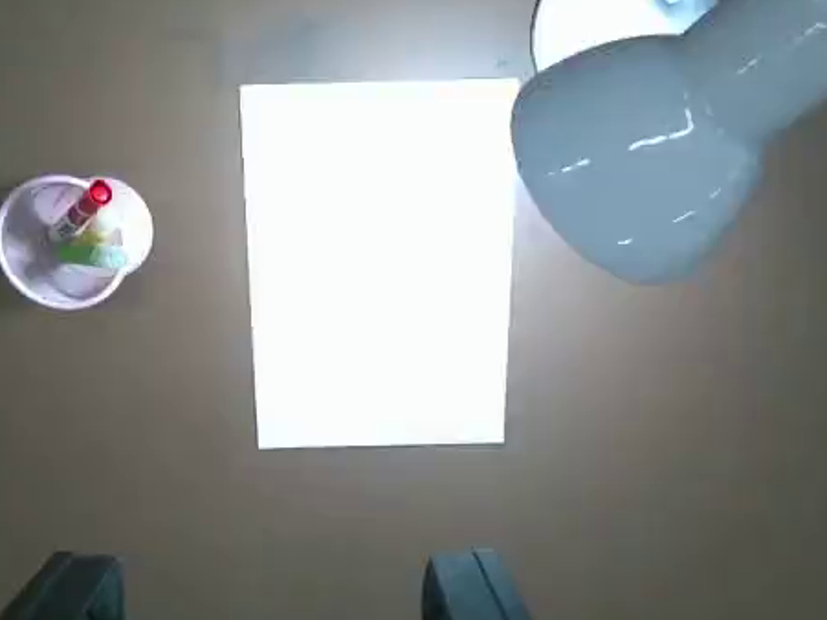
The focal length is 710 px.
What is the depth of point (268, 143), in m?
0.549
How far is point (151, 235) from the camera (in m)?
0.554
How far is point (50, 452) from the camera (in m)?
0.613
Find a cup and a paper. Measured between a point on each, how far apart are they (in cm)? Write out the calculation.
Cup: at (74, 241), depth ≈ 48.1 cm
Paper: at (378, 261), depth ≈ 57.5 cm
Offset in the image plane ≈ 21.4 cm
Depth offset = 57.5 - 48.1 = 9.4 cm
Distance = √(offset in the image plane² + depth offset²) = √(21.4² + 9.4²) = 23.4 cm
